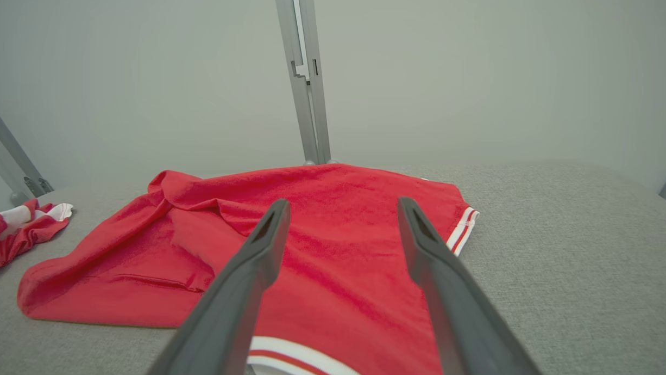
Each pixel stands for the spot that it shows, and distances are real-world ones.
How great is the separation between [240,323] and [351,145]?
0.68m

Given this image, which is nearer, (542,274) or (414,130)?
(542,274)

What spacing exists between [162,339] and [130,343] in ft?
0.09

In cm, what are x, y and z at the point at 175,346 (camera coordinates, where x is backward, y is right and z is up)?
(-5.5, -3.3, -3.3)

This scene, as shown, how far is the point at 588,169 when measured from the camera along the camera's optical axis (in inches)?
15.05

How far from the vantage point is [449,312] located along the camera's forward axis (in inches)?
2.57

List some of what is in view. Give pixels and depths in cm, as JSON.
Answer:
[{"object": "garment", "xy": [334, 246], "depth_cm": 25.4}]

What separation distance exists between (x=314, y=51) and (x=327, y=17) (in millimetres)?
76

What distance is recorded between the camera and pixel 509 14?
53.3 centimetres

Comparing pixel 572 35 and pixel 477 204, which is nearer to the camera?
pixel 477 204

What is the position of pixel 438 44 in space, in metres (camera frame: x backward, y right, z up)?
(-0.577, 0.231, 0.312)

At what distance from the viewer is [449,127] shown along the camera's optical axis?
66.8 centimetres

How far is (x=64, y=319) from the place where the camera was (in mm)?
235

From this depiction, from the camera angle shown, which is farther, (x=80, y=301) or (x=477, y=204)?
(x=477, y=204)

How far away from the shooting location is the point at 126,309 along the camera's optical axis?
233 millimetres

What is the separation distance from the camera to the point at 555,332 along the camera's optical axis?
0.19 m

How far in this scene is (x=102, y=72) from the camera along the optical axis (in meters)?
0.68

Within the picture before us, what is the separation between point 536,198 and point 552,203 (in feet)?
0.06
